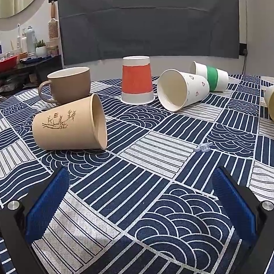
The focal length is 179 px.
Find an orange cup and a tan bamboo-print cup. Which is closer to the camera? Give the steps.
Orange cup: at (136, 80), depth ~ 33.9 cm
Tan bamboo-print cup: at (70, 126), depth ~ 18.7 cm
Comparison: 18.7 < 33.9
Answer: tan bamboo-print cup
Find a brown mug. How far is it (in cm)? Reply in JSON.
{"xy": [68, 84], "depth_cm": 34.0}
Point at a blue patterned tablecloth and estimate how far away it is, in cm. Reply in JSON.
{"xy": [169, 149], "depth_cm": 21.9}
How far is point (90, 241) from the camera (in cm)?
11.1
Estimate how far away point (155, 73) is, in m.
1.068
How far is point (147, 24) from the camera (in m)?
0.933
